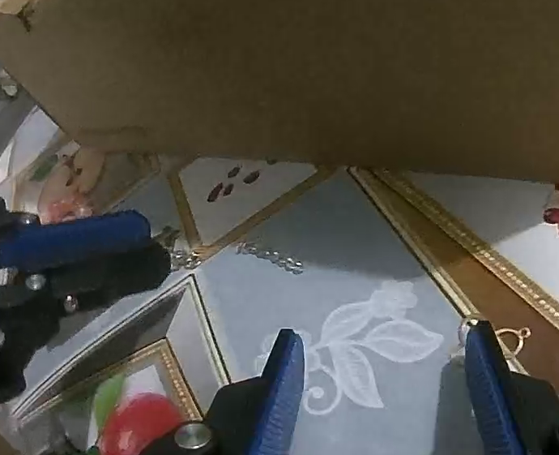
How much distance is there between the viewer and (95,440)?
0.18 metres

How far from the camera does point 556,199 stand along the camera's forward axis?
0.14 metres

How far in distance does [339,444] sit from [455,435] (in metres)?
0.03

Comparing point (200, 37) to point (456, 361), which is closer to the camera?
point (456, 361)

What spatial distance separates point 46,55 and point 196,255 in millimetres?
119

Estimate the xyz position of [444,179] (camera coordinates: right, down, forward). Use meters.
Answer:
(0.055, -0.016, 0.161)

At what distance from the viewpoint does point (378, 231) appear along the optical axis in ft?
0.54

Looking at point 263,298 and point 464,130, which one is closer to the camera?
point 464,130

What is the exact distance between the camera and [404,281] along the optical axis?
0.485 ft

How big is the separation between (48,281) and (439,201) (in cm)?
12.9

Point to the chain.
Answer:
(270, 255)

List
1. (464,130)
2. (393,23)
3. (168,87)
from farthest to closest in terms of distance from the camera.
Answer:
1. (168,87)
2. (464,130)
3. (393,23)

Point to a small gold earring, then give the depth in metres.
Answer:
(515, 336), 0.121 metres

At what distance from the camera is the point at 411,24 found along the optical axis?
110mm

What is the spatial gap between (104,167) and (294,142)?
144mm

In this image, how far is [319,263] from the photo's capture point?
168 mm

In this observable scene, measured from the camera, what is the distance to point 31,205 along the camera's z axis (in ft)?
1.02

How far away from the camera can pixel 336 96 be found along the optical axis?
149 millimetres

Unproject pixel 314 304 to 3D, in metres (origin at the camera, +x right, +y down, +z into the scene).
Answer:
(0.011, 0.025, 0.160)
